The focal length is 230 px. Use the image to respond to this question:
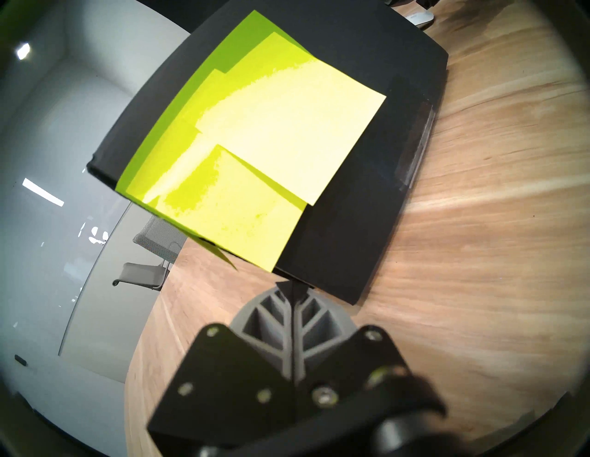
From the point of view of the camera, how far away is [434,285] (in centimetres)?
10.2

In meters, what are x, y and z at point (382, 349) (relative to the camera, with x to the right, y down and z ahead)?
(0.028, 0.038, 0.066)

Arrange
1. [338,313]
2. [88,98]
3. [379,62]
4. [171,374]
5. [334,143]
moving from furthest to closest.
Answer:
[88,98]
[171,374]
[379,62]
[334,143]
[338,313]

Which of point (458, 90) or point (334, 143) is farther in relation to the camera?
point (458, 90)

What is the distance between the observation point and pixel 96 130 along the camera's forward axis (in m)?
1.980

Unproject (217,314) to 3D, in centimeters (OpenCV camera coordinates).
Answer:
(-9.5, 11.2, 27.4)

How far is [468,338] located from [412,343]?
0.025m

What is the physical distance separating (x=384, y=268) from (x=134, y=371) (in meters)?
0.739

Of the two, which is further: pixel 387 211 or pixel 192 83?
pixel 387 211

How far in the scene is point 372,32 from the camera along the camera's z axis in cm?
13.3

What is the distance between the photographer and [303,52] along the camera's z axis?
11.8 centimetres

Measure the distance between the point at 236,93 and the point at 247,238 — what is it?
0.240ft

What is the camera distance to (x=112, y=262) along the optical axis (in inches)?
80.24

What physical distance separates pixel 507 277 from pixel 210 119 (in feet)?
0.491

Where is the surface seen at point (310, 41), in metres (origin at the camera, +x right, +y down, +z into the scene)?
(0.010, -0.112, 0.122)

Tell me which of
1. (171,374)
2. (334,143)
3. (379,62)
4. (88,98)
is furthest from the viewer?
(88,98)

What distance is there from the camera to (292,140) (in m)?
0.108

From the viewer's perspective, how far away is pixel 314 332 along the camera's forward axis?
8.4 cm

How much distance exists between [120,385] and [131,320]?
0.663 meters

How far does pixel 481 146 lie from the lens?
11.4cm

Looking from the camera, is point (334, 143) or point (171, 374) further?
point (171, 374)

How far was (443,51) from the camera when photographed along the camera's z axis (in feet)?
0.498

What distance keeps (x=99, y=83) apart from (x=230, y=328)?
3.294 m
